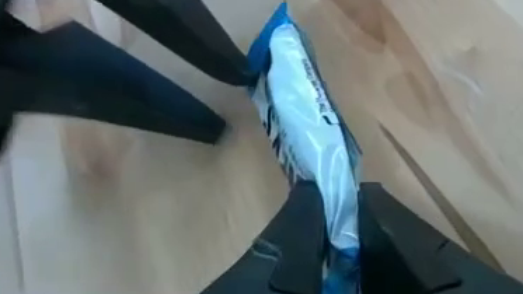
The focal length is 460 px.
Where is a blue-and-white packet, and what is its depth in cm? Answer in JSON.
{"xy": [314, 146], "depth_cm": 11.4}
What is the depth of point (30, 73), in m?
0.131
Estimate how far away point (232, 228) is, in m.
0.144
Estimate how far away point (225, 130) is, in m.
0.158
